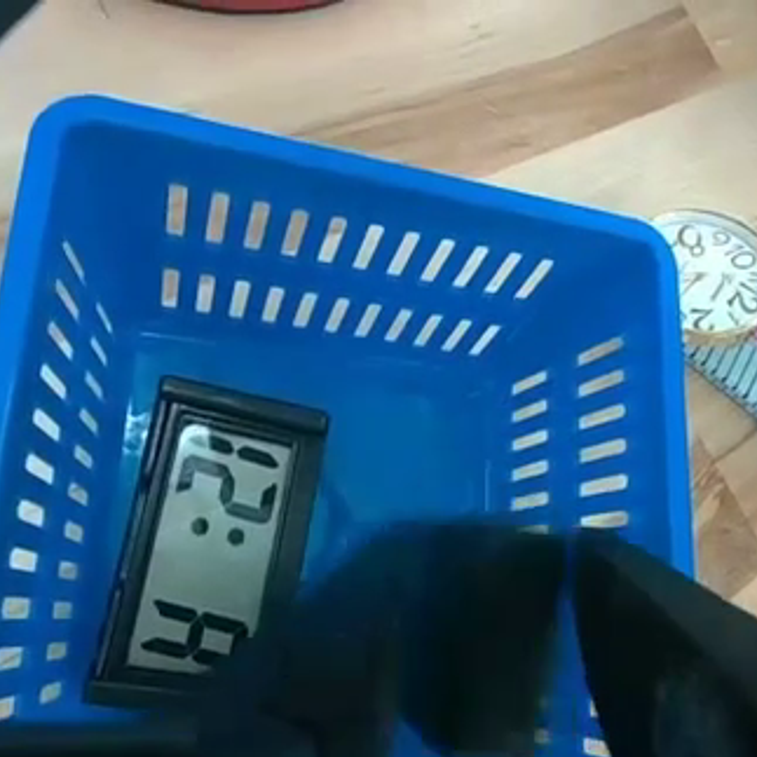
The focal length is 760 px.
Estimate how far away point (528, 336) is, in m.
0.172
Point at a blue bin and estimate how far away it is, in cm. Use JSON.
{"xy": [355, 282], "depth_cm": 15.2}
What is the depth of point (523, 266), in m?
0.148
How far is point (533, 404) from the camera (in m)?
0.170
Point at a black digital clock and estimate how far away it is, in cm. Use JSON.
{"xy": [214, 551], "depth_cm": 14.1}
